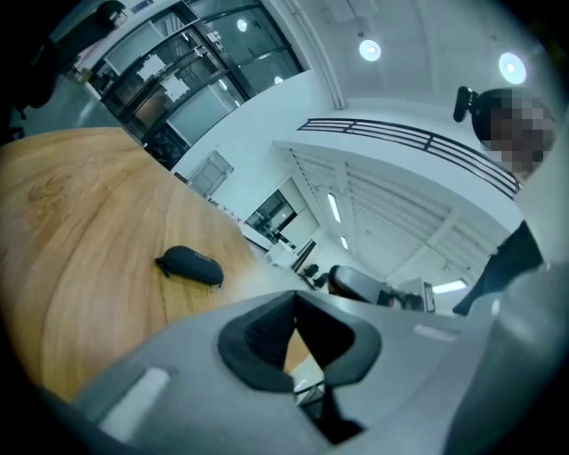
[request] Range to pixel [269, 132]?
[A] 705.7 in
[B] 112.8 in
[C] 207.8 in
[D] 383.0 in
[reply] B
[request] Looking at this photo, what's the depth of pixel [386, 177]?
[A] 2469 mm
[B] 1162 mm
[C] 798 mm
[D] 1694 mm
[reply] D
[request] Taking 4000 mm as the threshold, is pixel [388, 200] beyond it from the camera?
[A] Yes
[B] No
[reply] B
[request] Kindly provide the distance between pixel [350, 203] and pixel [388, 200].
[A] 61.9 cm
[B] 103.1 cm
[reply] B
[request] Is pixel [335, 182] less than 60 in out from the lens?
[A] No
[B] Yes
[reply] A
